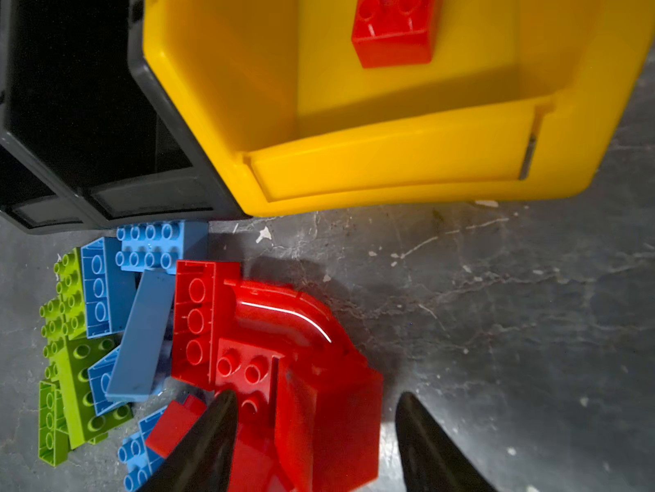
the spot at column 441, row 429 camera distance: 7.2 cm.
which farther the spot at column 586, row 340 or the spot at column 107, row 212: The spot at column 107, row 212.
depth order the spot at column 31, row 212 vs the spot at column 298, row 404 - farther: The spot at column 31, row 212.
estimated depth of the spot at column 208, row 83: 9.3 cm.
